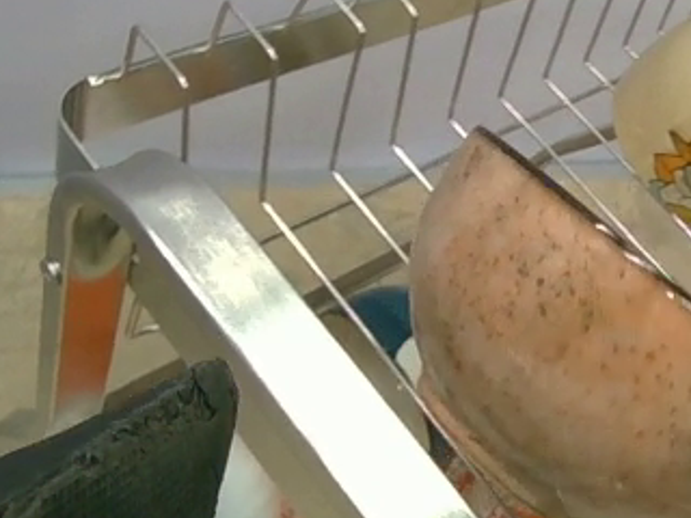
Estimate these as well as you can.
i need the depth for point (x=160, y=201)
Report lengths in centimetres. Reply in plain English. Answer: About 21.6 centimetres.
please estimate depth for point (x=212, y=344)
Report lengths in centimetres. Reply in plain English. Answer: It's about 20.6 centimetres away.
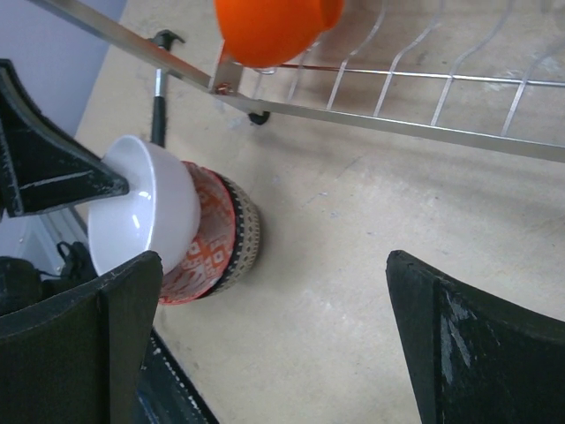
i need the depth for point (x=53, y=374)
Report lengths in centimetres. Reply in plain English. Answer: About 7.6 centimetres.
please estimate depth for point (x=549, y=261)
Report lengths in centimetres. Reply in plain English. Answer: It's about 22.5 centimetres away.
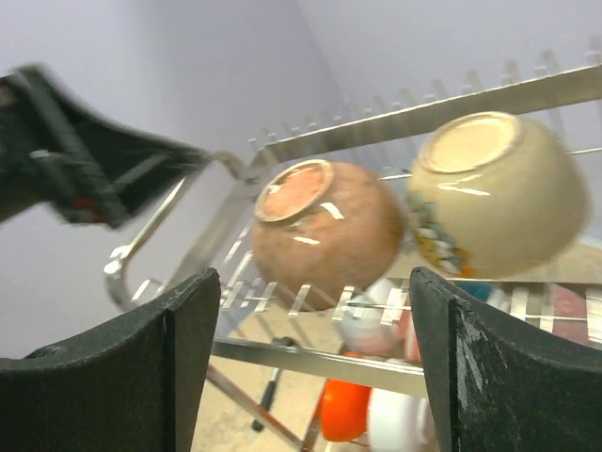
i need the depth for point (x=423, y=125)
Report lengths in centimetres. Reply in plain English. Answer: About 38.7 centimetres.
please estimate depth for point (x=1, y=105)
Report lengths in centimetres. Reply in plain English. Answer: It's about 23.3 centimetres away.
